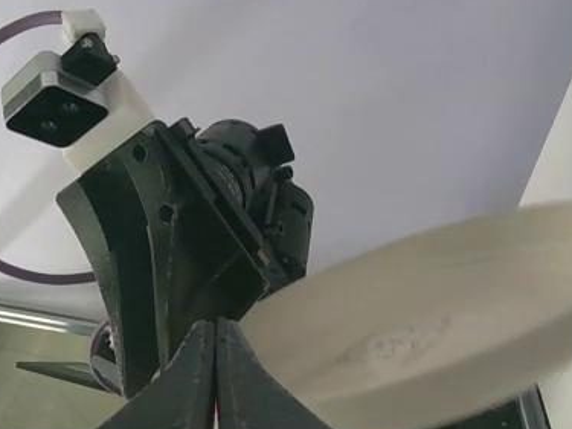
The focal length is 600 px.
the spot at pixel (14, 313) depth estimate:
1054 millimeters
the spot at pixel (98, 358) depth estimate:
536 millimeters
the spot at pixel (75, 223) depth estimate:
300 millimeters
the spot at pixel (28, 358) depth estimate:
3393 millimeters
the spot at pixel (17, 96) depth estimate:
289 millimeters
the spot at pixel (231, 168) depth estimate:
343 millimeters
